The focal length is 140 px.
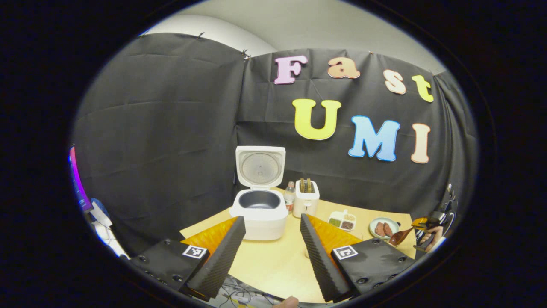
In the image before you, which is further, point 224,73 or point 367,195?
point 224,73

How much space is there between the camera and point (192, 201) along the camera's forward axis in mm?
880

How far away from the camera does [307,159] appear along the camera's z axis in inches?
40.55

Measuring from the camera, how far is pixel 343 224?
23.91 inches

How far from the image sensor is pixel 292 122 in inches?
40.64

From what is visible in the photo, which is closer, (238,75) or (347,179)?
(347,179)

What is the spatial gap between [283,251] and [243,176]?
49.1 centimetres

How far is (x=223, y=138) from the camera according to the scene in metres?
1.12

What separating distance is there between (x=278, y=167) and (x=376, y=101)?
2.761 feet

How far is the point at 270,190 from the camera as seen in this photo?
766 millimetres

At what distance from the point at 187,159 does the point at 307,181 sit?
2.776 feet

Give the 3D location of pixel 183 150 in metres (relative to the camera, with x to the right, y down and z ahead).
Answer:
(-0.643, -0.041, 0.809)

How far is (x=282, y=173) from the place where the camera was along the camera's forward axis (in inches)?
29.57

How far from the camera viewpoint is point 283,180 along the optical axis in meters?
1.18

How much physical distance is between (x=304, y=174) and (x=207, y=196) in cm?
83.9

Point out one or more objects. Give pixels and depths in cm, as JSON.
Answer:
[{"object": "dark inner pot", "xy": [260, 200], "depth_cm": 75.6}, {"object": "small bottle", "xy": [289, 198], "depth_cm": 74.3}]

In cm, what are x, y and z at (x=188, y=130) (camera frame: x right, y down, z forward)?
(-61.7, -20.9, 82.5)
